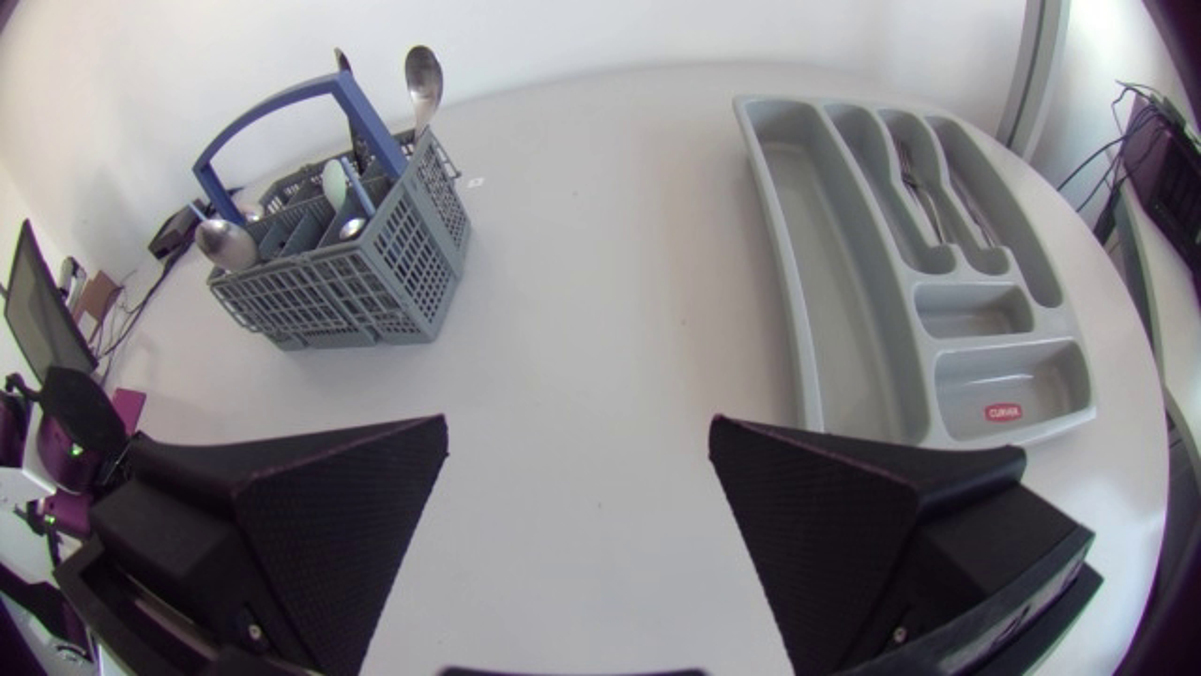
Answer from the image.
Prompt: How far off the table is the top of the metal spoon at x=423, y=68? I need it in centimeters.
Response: 17.9

